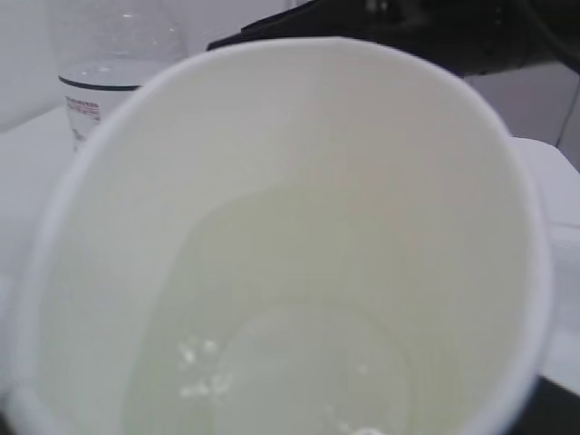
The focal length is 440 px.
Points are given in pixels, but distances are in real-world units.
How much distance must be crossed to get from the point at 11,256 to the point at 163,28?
0.615 feet

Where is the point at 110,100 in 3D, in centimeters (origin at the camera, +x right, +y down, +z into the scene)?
(-8.9, -5.1, 22.2)

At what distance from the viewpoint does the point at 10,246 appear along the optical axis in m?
0.31

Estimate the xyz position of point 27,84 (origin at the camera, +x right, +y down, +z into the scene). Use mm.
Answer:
(-288, -129, 493)

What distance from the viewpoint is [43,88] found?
517 mm

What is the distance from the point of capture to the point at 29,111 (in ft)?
1.65

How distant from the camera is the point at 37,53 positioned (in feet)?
1.64

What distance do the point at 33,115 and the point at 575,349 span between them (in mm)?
551

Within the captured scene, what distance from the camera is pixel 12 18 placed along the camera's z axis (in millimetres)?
457

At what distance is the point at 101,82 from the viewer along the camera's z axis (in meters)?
0.22

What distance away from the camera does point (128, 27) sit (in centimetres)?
22.0

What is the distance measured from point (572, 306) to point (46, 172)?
1.403 ft

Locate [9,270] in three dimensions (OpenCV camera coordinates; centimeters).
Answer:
(-17.9, 4.3, 28.7)

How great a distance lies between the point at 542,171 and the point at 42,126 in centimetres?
53.9

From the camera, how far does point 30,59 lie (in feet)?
1.61

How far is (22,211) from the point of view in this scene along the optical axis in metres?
0.35

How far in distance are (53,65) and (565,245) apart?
0.56 m

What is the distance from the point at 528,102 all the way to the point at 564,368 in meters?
1.80
